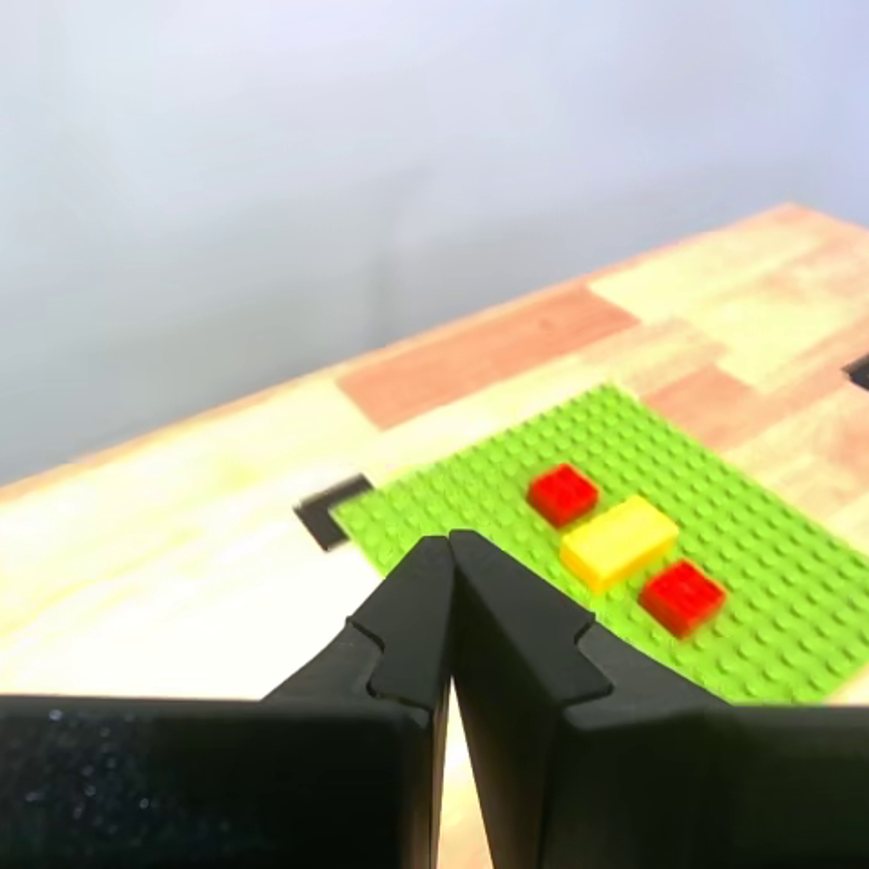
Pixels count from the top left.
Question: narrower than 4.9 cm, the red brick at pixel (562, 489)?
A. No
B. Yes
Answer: B

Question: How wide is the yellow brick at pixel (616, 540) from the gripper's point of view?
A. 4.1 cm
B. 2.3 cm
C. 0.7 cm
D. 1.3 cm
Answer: A

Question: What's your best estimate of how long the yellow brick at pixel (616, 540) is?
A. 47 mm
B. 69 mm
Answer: B

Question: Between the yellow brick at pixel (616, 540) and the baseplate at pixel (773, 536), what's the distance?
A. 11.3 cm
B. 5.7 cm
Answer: A

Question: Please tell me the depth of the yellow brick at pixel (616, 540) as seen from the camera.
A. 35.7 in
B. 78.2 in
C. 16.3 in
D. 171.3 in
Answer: C

